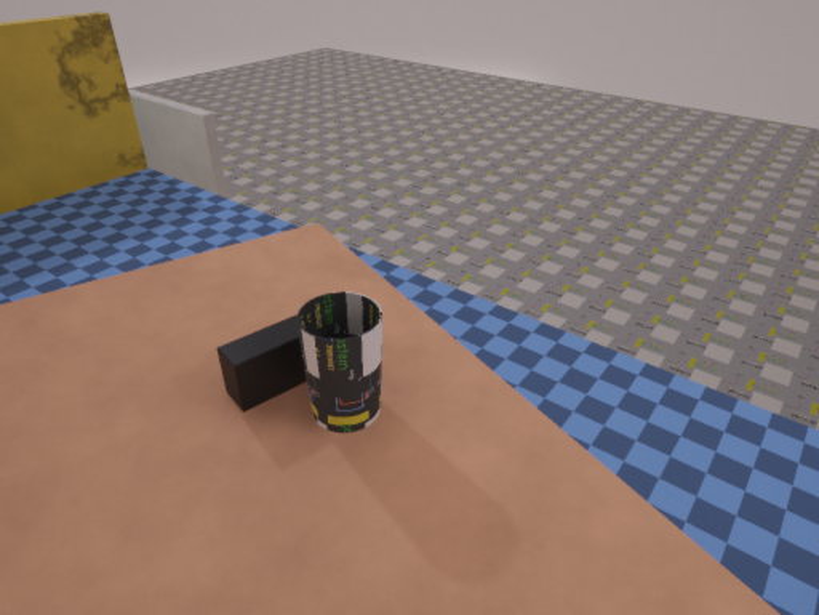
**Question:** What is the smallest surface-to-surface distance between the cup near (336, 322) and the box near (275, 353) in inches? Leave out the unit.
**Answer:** 0.6

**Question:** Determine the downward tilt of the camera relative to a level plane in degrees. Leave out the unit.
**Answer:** 34

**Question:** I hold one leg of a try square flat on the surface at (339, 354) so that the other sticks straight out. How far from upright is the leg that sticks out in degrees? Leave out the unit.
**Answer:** 89

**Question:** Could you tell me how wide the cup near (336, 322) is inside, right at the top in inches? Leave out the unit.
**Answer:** 1.8

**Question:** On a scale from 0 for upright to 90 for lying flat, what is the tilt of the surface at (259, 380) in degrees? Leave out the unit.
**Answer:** 0

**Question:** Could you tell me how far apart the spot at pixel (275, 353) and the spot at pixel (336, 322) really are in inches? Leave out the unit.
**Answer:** 1.7

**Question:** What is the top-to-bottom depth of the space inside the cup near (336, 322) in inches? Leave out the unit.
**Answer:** 2.8

